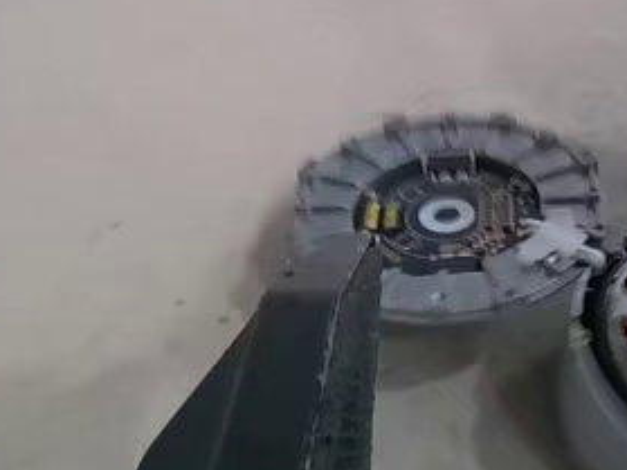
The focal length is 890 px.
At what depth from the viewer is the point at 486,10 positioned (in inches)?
14.62

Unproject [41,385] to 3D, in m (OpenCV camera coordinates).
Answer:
(-0.068, 0.038, 0.237)

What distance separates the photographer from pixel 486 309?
0.213 metres

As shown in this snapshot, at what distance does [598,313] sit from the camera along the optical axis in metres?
0.203

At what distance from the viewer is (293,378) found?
0.242 feet

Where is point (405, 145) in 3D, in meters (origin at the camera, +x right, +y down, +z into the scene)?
(0.028, -0.027, 0.259)

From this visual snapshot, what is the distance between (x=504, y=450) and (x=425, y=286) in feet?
0.144

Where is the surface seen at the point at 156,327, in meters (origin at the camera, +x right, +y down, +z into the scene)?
(-0.041, 0.025, 0.248)

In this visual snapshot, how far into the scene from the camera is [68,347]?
0.245 meters

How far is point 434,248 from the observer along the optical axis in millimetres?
230

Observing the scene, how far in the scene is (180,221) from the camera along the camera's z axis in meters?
0.279

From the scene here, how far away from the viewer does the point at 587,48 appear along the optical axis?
0.348 metres

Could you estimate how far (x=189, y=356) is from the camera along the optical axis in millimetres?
239
